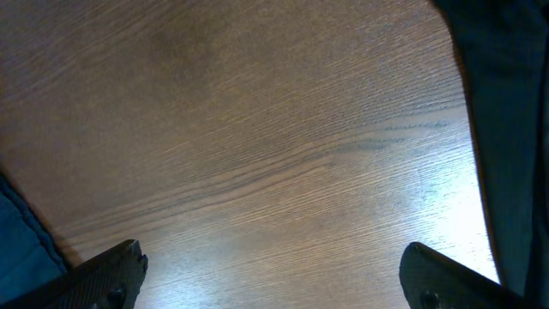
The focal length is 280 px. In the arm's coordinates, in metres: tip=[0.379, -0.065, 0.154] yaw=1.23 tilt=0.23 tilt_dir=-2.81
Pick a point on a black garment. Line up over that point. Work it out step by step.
Black garment: at (500, 28)
Where the gripper would land: (299, 148)
Offset right in the picture ≈ 0.141 m
Offset up in the picture ≈ 0.095 m
Picture right, in the arm's axes = (cos(yaw), sin(yaw)) = (cos(1.23), sin(1.23)) = (0.334, 0.942)
Picture up, in the arm's axes = (-sin(yaw), cos(yaw)) = (-0.942, 0.334)
Move = offset right × picture right + offset up × picture up = 0.141 × (0.334, 0.942) + 0.095 × (-0.942, 0.334) = (-0.042, 0.165) m
New position = tip + move = (0.379, -0.065) + (-0.042, 0.165) = (0.337, 0.100) m
Length of the move = √((-0.042)² + 0.165²) = 0.170 m
Already lined up (within 0.02 m)? 0.170 ≥ 0.02, so no
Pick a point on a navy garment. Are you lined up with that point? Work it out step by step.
Navy garment: at (31, 261)
Where the gripper would land: (299, 148)
Offset right in the picture ≈ -0.313 m
Offset up in the picture ≈ -0.148 m
Picture right, in the arm's axes = (cos(yaw), sin(yaw)) = (cos(1.23), sin(1.23)) = (0.334, 0.942)
Picture up, in the arm's axes = (-sin(yaw), cos(yaw)) = (-0.942, 0.334)
Move = offset right × picture right + offset up × picture up = -0.313 × (0.334, 0.942) + (-0.148) × (-0.942, 0.334) = (0.035, -0.344) m
New position = tip + move = (0.379, -0.065) + (0.035, -0.344) = (0.414, -0.409) m
Length of the move = √(0.035² + (-0.344)²) = 0.346 m
Lined up (within 0.02 m)? 0.346 ≥ 0.02, so no
